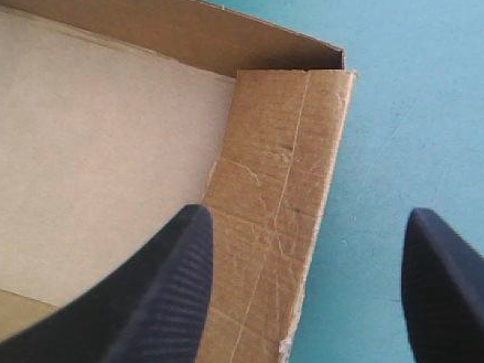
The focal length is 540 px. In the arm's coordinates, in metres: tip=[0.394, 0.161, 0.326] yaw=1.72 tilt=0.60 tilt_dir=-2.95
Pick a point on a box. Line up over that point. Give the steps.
Box: pixel (118, 100)
Going straight down, the gripper lands at: (310, 236)
Error right in the image ≈ -0.129 m
Error up in the image ≈ 0.086 m
Image right, in the arm's axes = (cos(yaw), sin(yaw)) = (cos(1.72), sin(1.72)) = (-0.149, 0.989)
Image up, in the arm's axes = (-sin(yaw), cos(yaw)) = (-0.989, -0.149)
Move = error right × image right + error up × image up = -0.129 × (-0.149, 0.989) + 0.086 × (-0.989, -0.149) = (-0.066, -0.140) m
Target = tip + move = (0.394, 0.161) + (-0.066, -0.140) = (0.328, 0.021) m
Distance to move = √((-0.066)² + (-0.140)²) = 0.155 m
Already lined up (within 0.02 m)? 0.155 ≥ 0.02, so no
